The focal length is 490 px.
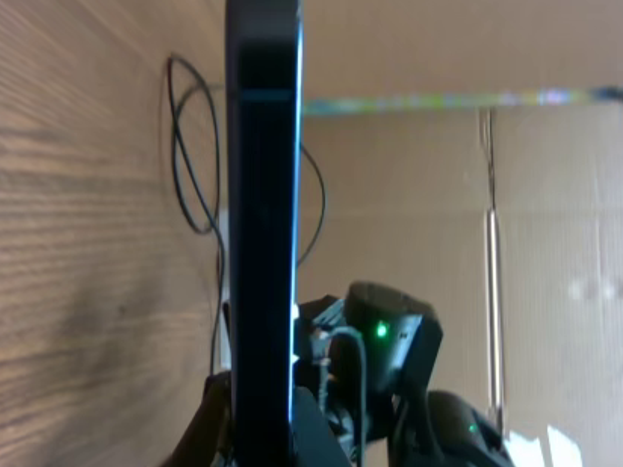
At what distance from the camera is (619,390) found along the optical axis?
967mm

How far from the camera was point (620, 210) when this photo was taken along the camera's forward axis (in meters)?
0.992

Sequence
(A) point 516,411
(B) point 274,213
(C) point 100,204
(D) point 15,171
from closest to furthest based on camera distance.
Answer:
(B) point 274,213, (D) point 15,171, (C) point 100,204, (A) point 516,411

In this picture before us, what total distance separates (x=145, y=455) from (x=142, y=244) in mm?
175

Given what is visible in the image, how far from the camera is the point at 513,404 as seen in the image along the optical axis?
982mm

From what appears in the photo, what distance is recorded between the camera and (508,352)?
0.990 metres

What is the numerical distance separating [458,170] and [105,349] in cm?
84.5

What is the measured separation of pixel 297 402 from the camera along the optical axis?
8.2 cm

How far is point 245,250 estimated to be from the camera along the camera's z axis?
0.066m

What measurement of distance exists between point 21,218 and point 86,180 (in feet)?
0.237

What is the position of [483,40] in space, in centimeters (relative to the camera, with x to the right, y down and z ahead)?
(25.7, -29.3, 76.4)

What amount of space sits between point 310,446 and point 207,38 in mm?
608

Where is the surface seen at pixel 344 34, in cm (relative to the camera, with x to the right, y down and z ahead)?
(4.6, -29.6, 73.3)

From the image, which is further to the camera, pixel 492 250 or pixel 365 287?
pixel 492 250

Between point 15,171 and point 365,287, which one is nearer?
point 15,171

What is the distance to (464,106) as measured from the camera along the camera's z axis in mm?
1029

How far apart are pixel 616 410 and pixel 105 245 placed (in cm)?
100.4

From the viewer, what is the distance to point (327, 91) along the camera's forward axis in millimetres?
964

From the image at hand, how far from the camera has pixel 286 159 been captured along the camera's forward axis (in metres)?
0.063

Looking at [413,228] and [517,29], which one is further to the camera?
[413,228]

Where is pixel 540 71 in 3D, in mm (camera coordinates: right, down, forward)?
(395, -281, 886)

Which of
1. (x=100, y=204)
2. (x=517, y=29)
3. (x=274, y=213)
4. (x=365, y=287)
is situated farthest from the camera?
(x=517, y=29)

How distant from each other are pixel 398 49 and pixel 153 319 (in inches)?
23.24
